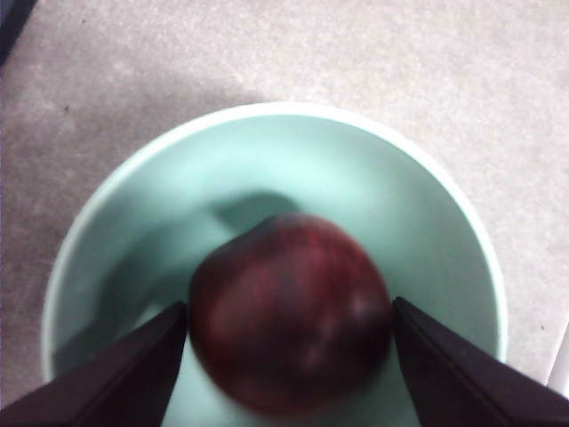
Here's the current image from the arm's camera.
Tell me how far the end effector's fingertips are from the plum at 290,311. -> About 26 millimeters from the plum at 290,311.
